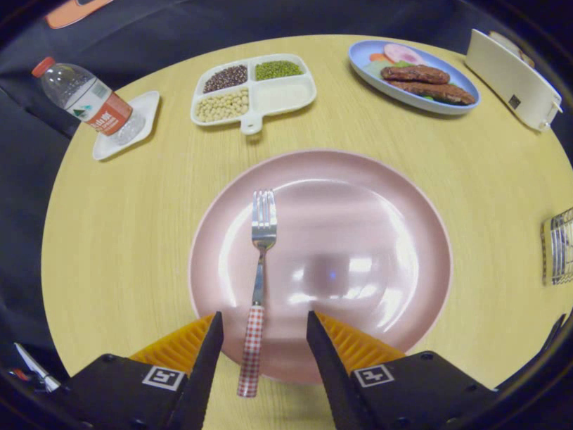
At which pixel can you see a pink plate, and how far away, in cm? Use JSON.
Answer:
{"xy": [357, 193], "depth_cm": 19.8}

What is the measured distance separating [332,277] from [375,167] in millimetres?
115

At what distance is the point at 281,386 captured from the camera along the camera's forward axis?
0.157 meters

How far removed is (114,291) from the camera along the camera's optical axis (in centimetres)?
20.7

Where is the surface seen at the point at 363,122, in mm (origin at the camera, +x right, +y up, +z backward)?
(92, 123, -233)

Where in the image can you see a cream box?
[514, 79]

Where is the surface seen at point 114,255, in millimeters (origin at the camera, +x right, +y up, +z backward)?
(-215, -58, -221)

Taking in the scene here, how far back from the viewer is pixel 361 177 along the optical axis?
7.70 inches

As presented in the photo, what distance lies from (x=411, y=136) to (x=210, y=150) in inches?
9.37

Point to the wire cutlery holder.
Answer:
(568, 243)

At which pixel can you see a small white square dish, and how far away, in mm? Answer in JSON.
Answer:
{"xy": [145, 112], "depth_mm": 275}

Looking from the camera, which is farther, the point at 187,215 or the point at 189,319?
the point at 187,215

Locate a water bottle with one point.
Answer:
(84,98)

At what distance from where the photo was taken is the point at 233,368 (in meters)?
0.168

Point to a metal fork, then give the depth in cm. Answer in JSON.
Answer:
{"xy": [259, 271], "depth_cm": 18.3}

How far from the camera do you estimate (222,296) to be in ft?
0.603

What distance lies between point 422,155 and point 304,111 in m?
0.151

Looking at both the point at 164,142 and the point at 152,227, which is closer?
the point at 152,227

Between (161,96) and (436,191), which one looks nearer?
(436,191)

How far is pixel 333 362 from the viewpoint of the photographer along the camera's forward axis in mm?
79

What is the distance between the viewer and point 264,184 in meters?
0.205

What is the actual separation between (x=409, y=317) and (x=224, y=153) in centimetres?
26.6

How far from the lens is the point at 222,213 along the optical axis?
0.195 m
